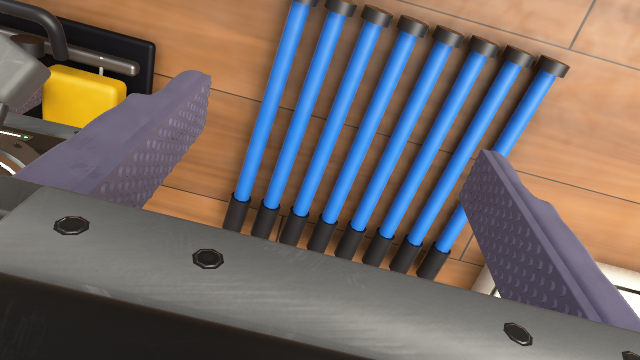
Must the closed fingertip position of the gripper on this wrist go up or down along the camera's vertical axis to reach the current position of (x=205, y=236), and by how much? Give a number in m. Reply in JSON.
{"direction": "down", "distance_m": 0.026}

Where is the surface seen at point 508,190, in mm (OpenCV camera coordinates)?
(64, 4, 152)

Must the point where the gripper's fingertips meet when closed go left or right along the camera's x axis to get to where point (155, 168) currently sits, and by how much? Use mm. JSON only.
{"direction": "left", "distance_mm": 57}

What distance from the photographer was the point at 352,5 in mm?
365

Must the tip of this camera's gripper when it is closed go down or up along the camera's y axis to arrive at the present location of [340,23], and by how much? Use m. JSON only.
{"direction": "up", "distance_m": 0.113}

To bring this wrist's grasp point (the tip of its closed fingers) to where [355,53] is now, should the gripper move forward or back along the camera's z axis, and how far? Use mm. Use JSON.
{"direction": "forward", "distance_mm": 202}

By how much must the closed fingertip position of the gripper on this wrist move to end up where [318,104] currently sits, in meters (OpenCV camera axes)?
(-0.010, -0.055, 0.244)

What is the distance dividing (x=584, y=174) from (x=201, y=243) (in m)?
0.468

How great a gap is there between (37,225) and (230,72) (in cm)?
37.2

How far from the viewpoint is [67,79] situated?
377 mm

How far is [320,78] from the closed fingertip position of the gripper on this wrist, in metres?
0.225

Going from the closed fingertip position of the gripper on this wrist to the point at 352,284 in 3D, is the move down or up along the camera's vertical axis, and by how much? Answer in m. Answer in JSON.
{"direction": "down", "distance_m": 0.034}

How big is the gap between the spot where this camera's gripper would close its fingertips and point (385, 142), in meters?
0.265

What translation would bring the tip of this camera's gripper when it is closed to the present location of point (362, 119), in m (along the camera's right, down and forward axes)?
(0.032, -0.041, 0.248)

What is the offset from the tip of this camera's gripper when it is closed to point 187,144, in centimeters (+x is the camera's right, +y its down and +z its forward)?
(-5.7, 0.4, -1.9)

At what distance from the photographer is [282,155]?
437 mm

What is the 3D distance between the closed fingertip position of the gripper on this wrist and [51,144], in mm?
177

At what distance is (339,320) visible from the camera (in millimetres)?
65

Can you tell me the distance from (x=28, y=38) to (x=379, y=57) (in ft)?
0.971

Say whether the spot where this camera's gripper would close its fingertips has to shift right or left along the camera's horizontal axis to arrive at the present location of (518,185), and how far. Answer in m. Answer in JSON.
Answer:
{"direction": "right", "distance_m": 0.060}
